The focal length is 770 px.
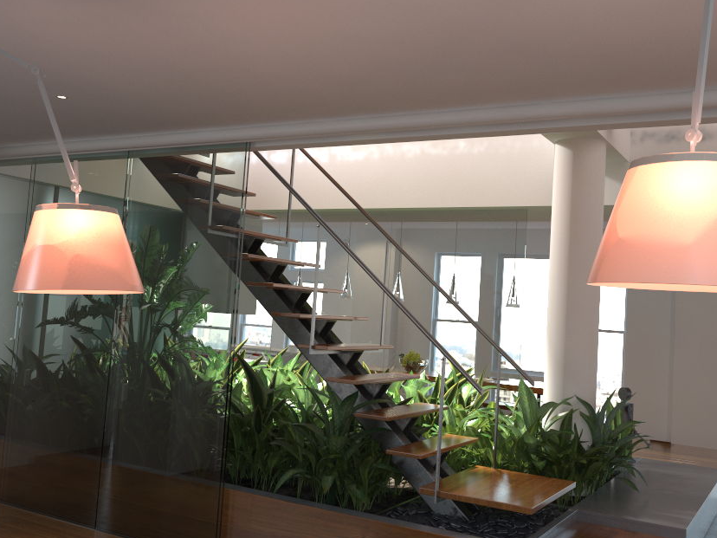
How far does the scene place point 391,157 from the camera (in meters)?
6.48

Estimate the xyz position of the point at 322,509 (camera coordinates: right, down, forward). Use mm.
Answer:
(-181, 1216, 3916)

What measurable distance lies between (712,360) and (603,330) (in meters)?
1.41

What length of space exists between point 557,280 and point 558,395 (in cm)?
72

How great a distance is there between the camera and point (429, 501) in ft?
13.4

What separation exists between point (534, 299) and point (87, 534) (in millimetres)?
7432

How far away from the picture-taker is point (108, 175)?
483 centimetres

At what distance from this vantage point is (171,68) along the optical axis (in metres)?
3.22

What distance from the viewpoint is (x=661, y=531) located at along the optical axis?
158 inches

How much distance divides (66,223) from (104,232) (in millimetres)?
101

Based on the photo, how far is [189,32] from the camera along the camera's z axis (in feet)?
9.07

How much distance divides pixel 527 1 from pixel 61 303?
373cm

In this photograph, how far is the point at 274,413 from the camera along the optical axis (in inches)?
185

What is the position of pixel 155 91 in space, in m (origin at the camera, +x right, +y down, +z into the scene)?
(-0.95, -0.83, 3.59)

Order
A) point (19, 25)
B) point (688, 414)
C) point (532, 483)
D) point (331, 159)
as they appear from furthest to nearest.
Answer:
point (688, 414) → point (331, 159) → point (532, 483) → point (19, 25)

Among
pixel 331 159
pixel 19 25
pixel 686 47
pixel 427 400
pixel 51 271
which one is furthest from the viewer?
pixel 331 159

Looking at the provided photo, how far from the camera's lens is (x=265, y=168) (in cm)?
716

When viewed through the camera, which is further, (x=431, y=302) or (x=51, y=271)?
(x=431, y=302)

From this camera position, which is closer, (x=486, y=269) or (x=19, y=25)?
(x=19, y=25)

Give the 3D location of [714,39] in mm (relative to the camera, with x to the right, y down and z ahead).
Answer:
(1168, -752, 2472)

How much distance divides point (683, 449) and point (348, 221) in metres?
5.21

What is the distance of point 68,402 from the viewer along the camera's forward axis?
15.9 ft

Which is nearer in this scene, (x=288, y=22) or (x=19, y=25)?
(x=288, y=22)
